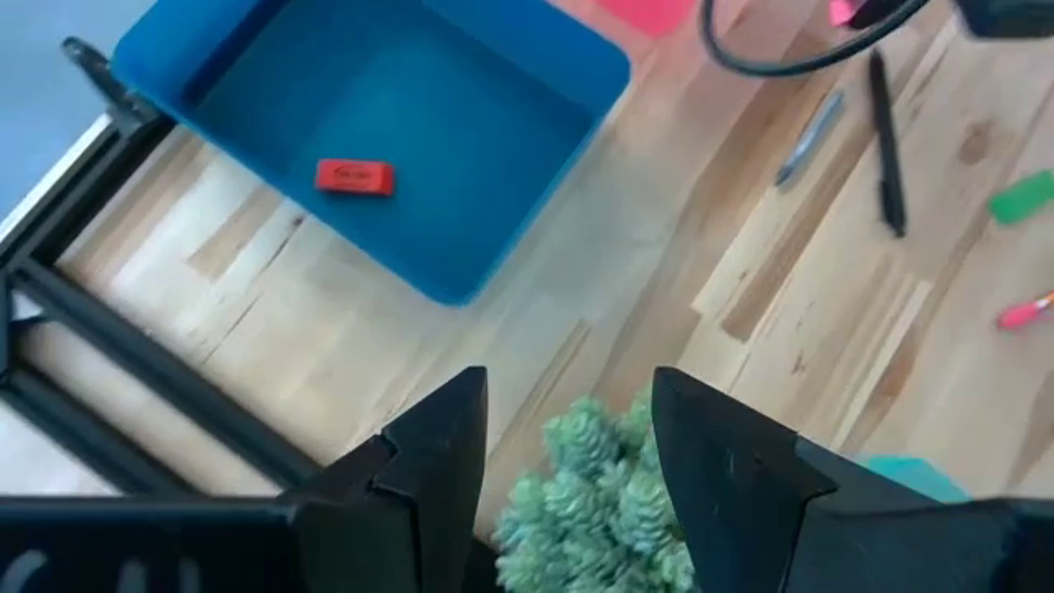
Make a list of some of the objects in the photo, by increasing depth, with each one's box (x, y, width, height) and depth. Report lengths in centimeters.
- green succulent plant: [492, 397, 205, 196]; 22.4 cm
- black metal frame: [0, 114, 321, 382]; 33.4 cm
- red eraser: [315, 158, 79, 38]; 35.5 cm
- pink marker: [996, 292, 58, 37]; 36.0 cm
- black pen: [870, 49, 37, 188]; 37.2 cm
- blue plastic bin: [112, 0, 517, 305]; 37.6 cm
- silver blue pen: [776, 89, 69, 97]; 38.1 cm

